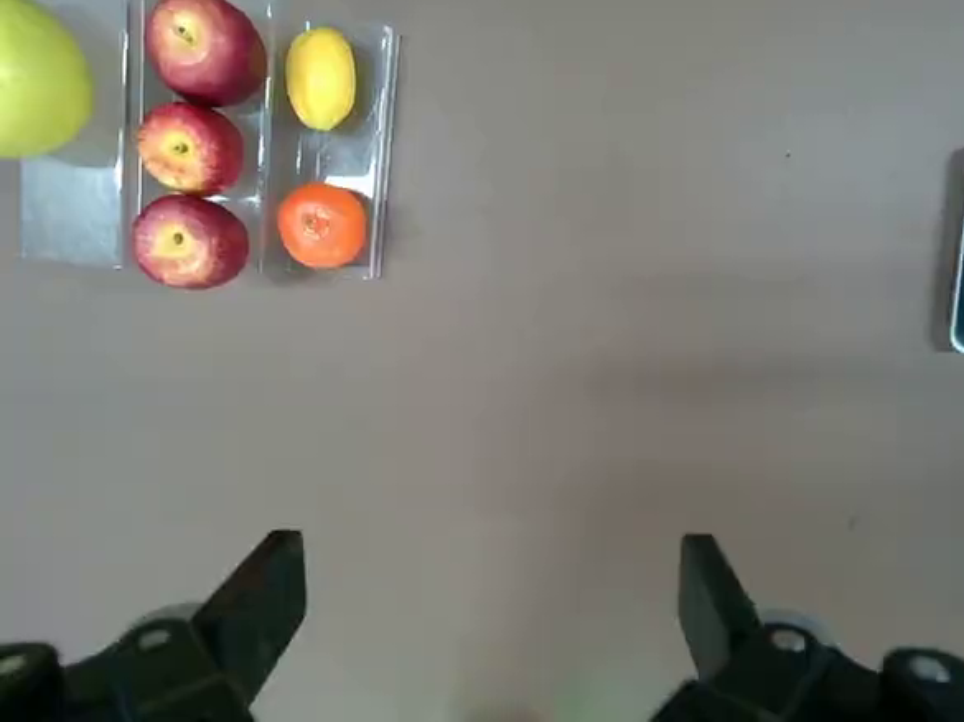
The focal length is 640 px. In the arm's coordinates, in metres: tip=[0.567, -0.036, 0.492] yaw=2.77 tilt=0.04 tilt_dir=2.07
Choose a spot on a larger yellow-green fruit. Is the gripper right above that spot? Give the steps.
Larger yellow-green fruit: pixel (45, 78)
Going straight down, the gripper lands at: (516, 312)
Error right in the picture ≈ -0.299 m
Error up in the picture ≈ 0.178 m
Picture right, in the arm's axes = (cos(yaw), sin(yaw)) = (cos(2.77), sin(2.77)) = (-0.932, 0.363)
Picture up, in the arm's axes = (-sin(yaw), cos(yaw)) = (-0.363, -0.932)
Move = error right × picture right + error up × picture up = -0.299 × (-0.932, 0.363) + 0.178 × (-0.363, -0.932) = (0.214, -0.274) m
New position = tip + move = (0.567, -0.036) + (0.214, -0.274) = (0.781, -0.310) m
Length of the move = √(0.214² + (-0.274)²) = 0.348 m
Lined up (within 0.02 m)? 0.348 ≥ 0.02, so no
